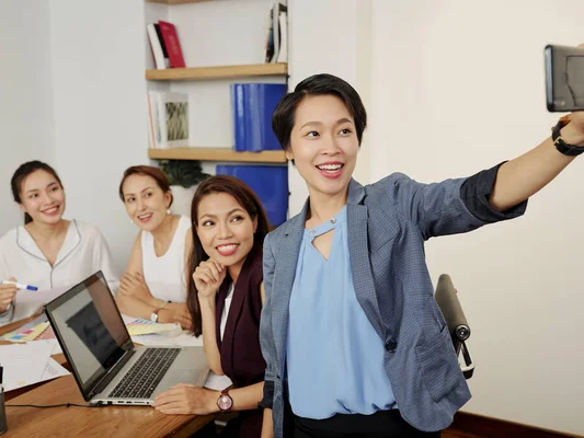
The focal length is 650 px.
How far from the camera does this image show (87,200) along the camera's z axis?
409 cm

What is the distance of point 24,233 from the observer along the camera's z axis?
2.88m

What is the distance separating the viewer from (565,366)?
9.81 feet

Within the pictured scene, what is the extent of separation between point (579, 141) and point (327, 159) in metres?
0.54

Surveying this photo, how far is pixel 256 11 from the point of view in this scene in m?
3.69

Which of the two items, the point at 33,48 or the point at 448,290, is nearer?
the point at 448,290

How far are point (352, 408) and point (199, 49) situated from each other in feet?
9.65

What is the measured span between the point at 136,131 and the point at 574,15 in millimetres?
2417

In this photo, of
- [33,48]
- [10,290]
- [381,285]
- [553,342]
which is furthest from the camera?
[33,48]

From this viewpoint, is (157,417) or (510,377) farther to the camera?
(510,377)

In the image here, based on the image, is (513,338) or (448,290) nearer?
(448,290)

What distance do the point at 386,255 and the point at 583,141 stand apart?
456mm

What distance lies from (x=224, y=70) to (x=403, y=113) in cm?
101

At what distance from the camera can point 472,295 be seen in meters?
3.16

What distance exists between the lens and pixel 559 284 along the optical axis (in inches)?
116

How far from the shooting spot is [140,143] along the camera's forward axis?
3.83 meters

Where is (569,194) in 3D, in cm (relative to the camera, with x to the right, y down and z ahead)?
(123, -11, 288)

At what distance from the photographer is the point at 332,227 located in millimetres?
1490

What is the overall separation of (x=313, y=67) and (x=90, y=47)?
5.21 feet

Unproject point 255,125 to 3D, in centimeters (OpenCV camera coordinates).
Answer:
(-19, -49, 340)

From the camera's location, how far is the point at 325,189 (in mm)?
1460

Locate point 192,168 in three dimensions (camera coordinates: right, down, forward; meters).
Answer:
(-0.59, -0.30, 3.85)

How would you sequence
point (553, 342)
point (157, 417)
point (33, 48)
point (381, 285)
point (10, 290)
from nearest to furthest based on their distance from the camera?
point (381, 285), point (157, 417), point (10, 290), point (553, 342), point (33, 48)
